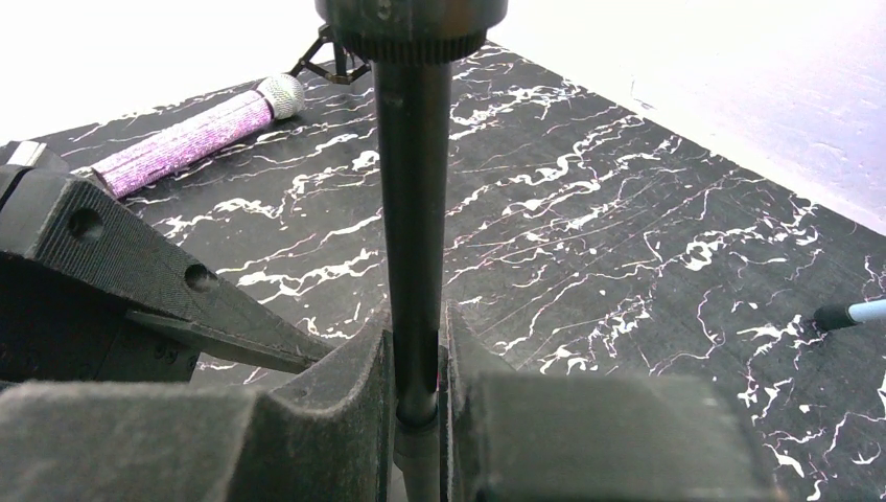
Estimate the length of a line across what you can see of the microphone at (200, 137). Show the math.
Physical span ≈ 4.0 cm
Edge pixels: (191, 118), (208, 154)
Apparent span = √((208 − 191)² + (154 − 118)²) = 40 px
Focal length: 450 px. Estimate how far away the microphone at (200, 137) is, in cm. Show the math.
Depth = focal length × physical span / apparent span = 450 × 4.0 / 40 = 45.0 cm
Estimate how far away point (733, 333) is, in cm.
35.4
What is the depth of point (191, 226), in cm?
41.9
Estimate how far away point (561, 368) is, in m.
0.327
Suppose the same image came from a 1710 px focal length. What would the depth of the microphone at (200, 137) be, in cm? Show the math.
Depth = focal length × physical span / apparent span = 1710 × 4.0 / 40 = 171.0 cm
